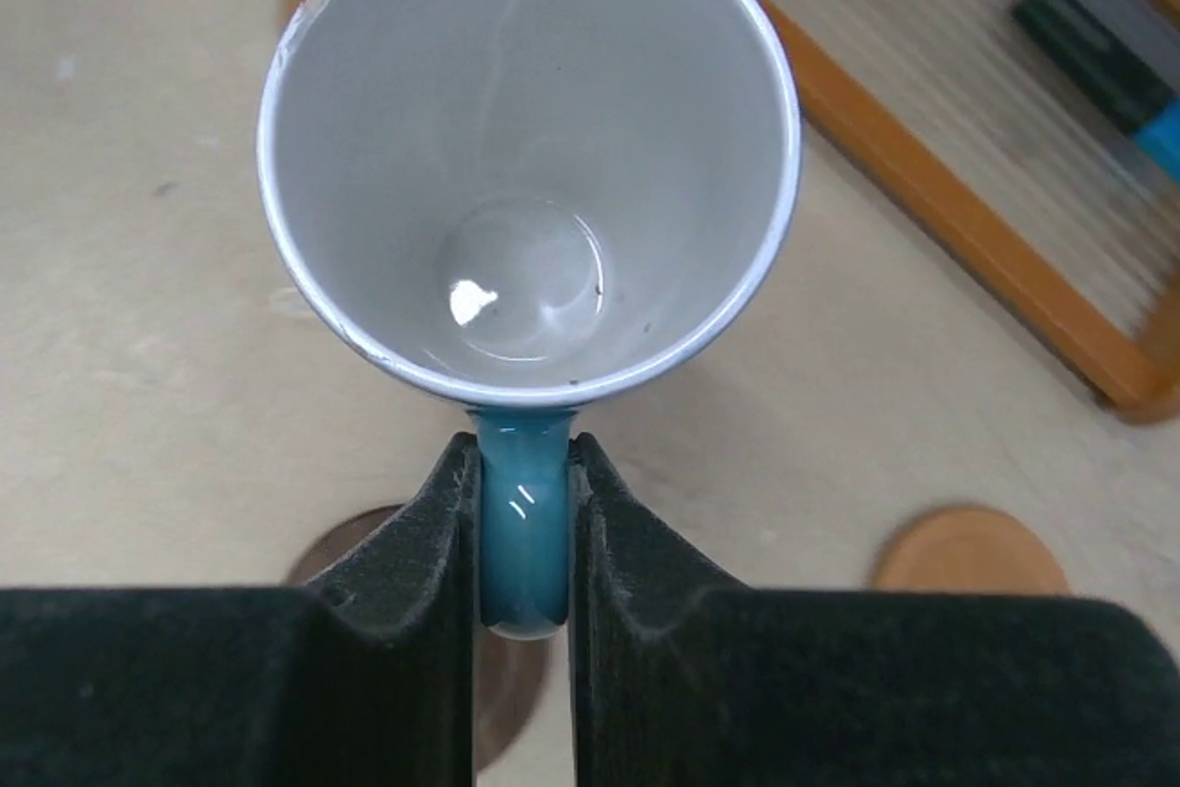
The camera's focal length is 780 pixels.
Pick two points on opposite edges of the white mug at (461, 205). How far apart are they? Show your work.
Real size ≈ 7.5 cm
Edge pixels: (266, 91), (702, 346)
Size in pixels = √((702 − 266)² + (346 − 91)²) = 505 px
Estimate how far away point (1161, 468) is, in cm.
32.4
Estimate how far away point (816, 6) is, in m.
0.323
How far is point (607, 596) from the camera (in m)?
0.076
